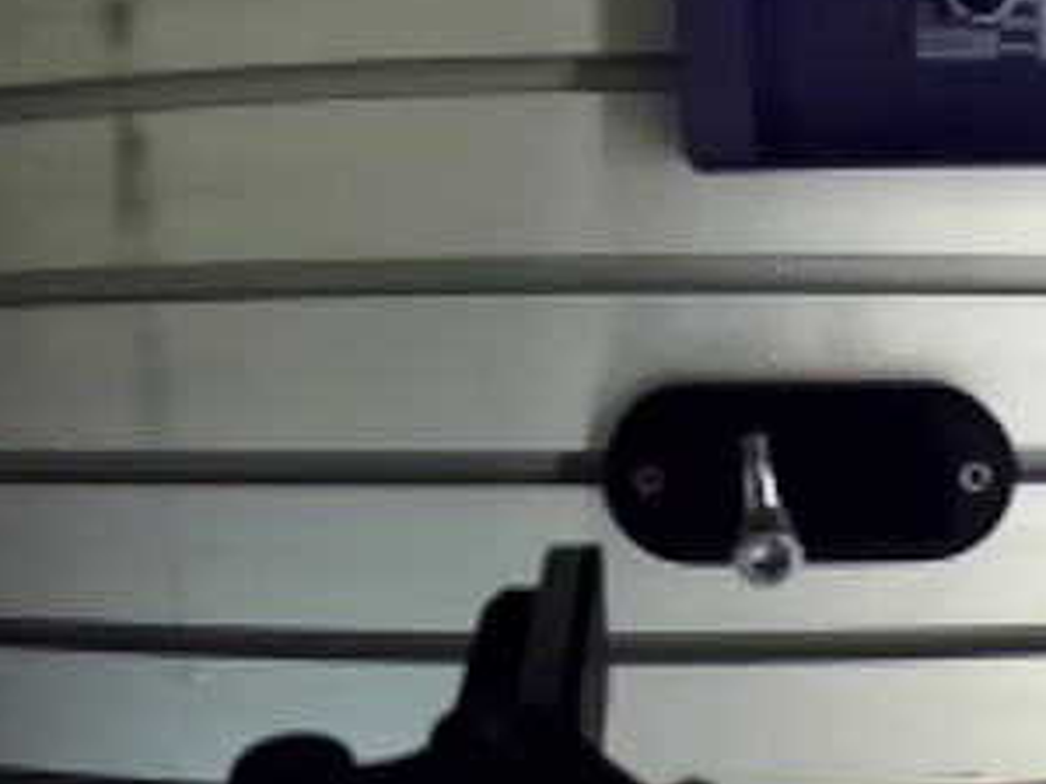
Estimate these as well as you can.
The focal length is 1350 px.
What length does the black holder have in meters? Just the number.
0.105
What is the distance between the table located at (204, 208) and the bolt located at (764, 505), measured point to point in meters? Just the number.
0.161
The black holder less wide than 0.081 m? Return a boolean.
True
Estimate the distance between the camera and the bolt. (in meters) Just the number.
0.302
